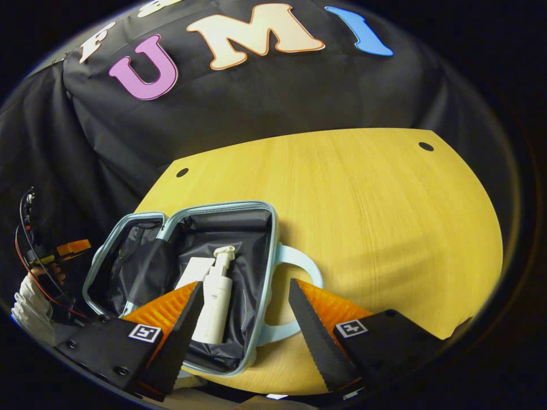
Going straight from the counter located at <363, 228> to the suitcase located at <154, 267> covers 0.386 m.
Pixel <200, 262> has a depth from the camera of 0.297 m.
For the suitcase located at <154, 267> versus the pump bottle located at <215, 301>, the deeper object is the suitcase.
Depth comparison of pixel <142, 168> and pixel <396, 205>: the farther is pixel <142, 168>.
In this photo, of pixel <260, 331> and the counter located at <363, 228>, the more distant one is the counter located at <363, 228>.
Depth-wise, of pixel <109, 149> and pixel <318, 323>, the nearer is pixel <318, 323>.
Pixel <179, 259> lies at roughly 0.320 m from the camera.
The direct distance between the pump bottle located at <215, 301> and pixel <179, 259> works out to 0.161 m.
